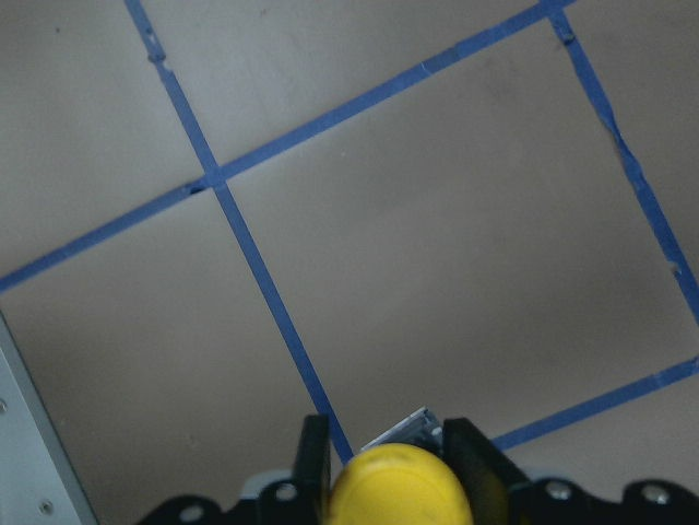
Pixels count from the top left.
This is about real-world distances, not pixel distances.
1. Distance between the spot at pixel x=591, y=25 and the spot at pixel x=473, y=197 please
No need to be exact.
0.13 m
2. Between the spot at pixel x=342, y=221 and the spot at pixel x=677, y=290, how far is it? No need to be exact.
0.21 m
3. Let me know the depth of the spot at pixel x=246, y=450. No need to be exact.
0.35 m
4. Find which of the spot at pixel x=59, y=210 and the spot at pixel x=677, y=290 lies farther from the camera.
the spot at pixel x=59, y=210
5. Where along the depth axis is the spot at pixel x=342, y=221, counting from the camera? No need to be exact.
0.33 m
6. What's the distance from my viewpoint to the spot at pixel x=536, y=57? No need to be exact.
0.31 m
